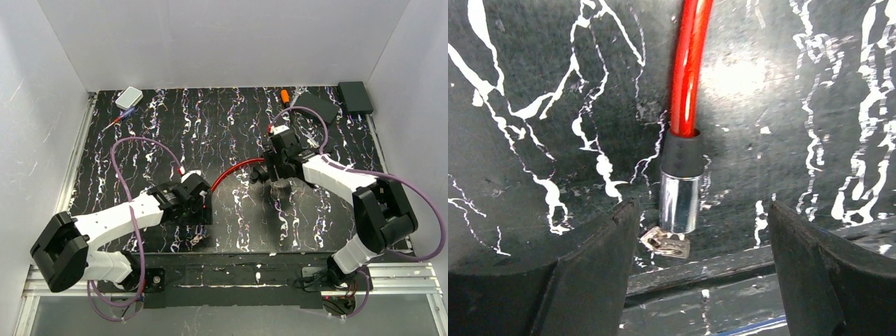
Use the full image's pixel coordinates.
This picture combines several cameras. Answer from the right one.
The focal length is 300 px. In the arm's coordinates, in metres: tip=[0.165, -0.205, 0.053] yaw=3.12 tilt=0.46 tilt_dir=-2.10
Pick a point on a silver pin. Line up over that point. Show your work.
Silver pin: pixel (681, 202)
Where the gripper would land: (693, 185)
Error right in the picture ≈ -0.008 m
Error up in the picture ≈ -0.012 m
Picture right, in the arm's axes = (cos(yaw), sin(yaw)) = (cos(3.12), sin(3.12)) = (-1.000, 0.022)
Picture up, in the arm's axes = (-sin(yaw), cos(yaw)) = (-0.022, -1.000)
Move = error right × picture right + error up × picture up = -0.008 × (-1.000, 0.022) + (-0.012) × (-0.022, -1.000) = (0.008, 0.012) m
Goal = tip + move = (0.165, -0.205) + (0.008, 0.012) = (0.173, -0.193) m
Distance to move = √(0.008² + 0.012²) = 0.014 m
Lined up already (within 0.02 m)? 0.014 < 0.02, so yes
